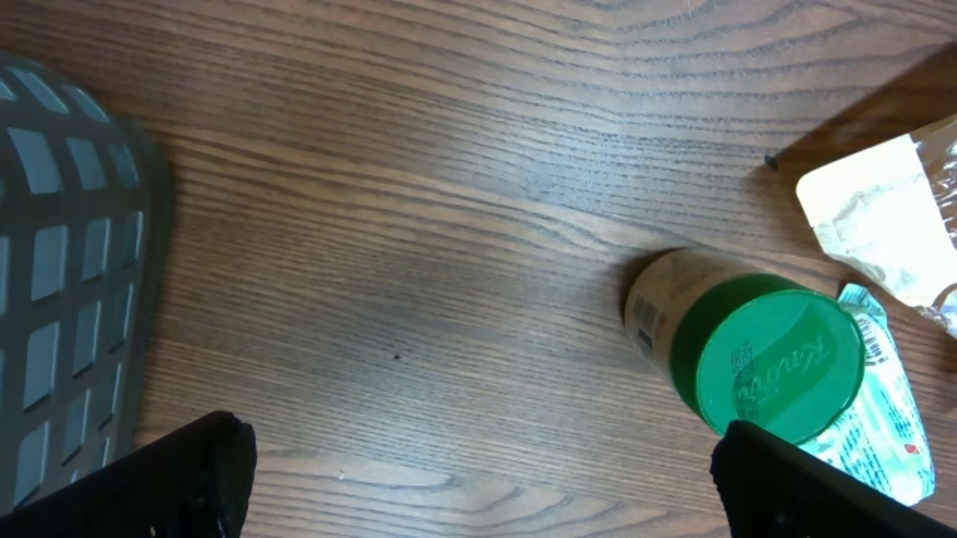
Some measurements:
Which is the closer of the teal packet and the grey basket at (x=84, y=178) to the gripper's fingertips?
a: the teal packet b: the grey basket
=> b
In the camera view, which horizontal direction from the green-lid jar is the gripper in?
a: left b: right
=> a
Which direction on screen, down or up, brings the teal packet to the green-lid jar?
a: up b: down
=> a
